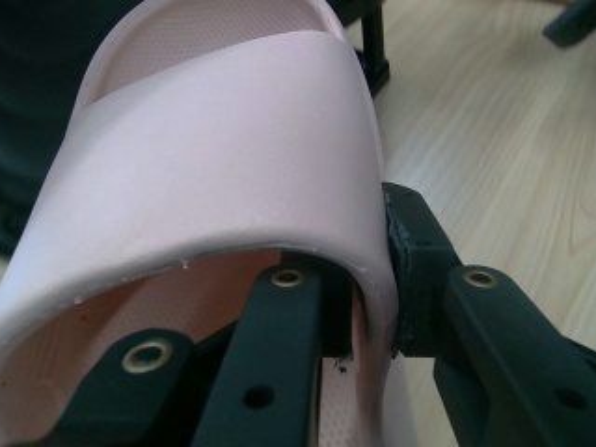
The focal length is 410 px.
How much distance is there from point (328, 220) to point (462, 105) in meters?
0.268

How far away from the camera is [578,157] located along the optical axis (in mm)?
258

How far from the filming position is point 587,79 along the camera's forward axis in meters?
0.291

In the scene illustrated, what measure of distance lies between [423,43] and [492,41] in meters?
0.058

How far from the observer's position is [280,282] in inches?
3.08

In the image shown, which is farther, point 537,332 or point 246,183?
point 246,183

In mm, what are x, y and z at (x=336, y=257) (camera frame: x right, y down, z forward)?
(8, 7, 78)

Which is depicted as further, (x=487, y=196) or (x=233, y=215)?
(x=487, y=196)

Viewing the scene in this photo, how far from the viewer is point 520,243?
0.775ft

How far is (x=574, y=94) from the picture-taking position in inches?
11.26

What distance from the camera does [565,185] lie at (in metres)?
0.249

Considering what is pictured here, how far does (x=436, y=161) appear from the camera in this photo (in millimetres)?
280

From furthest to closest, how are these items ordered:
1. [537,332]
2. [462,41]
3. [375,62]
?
[462,41], [375,62], [537,332]

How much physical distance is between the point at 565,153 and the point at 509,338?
10.35 inches

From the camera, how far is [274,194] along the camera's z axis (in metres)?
0.083

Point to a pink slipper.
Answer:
(220,176)

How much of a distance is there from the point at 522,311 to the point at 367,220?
0.035m

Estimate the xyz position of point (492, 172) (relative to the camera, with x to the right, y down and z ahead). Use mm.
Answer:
(134, -35, 266)
